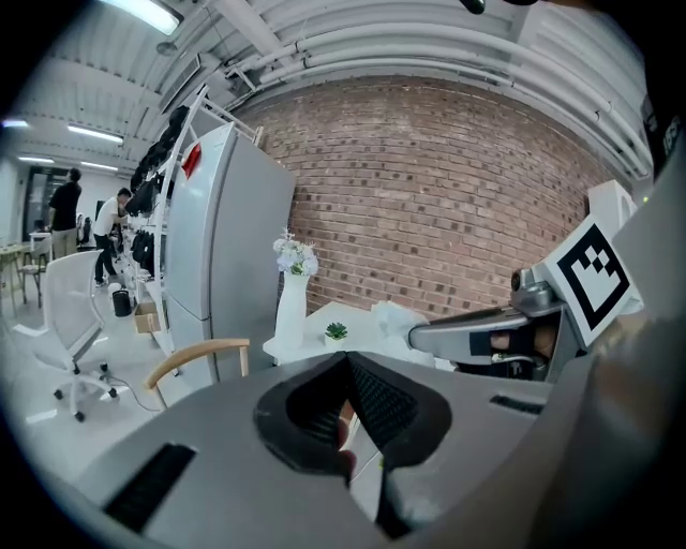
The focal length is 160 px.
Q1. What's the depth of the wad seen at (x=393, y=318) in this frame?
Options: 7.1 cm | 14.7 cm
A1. 14.7 cm

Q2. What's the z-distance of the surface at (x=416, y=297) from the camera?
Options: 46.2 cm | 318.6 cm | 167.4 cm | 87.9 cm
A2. 87.9 cm

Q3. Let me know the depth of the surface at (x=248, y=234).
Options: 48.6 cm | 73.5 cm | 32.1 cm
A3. 73.5 cm

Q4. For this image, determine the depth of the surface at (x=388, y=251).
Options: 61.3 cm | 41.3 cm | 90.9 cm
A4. 90.9 cm

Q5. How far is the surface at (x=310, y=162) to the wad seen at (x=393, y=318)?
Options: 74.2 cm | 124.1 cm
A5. 124.1 cm

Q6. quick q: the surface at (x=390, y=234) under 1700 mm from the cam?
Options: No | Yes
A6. Yes

